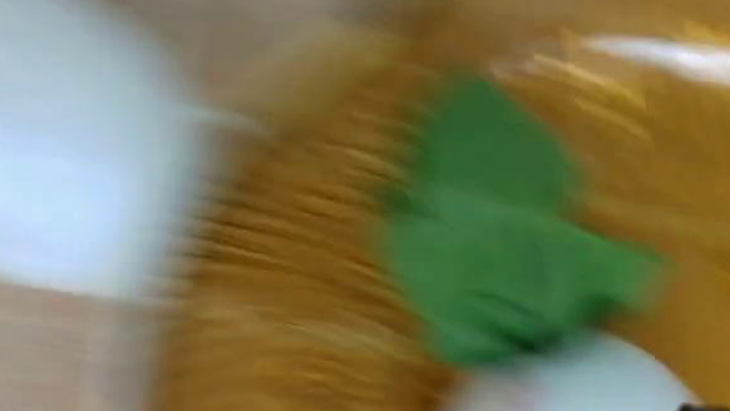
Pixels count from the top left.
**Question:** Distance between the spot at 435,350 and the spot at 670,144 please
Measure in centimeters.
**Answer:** Close to 6.7 cm.

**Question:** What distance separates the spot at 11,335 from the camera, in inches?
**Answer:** 8.7 in from the camera.

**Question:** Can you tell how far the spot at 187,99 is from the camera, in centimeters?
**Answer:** Depth: 22.7 cm.

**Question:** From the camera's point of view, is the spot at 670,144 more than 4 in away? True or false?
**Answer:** True

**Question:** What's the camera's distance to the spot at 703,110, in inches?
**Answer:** Around 9.5 in.

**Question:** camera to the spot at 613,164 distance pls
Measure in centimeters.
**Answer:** Depth: 24.1 cm.

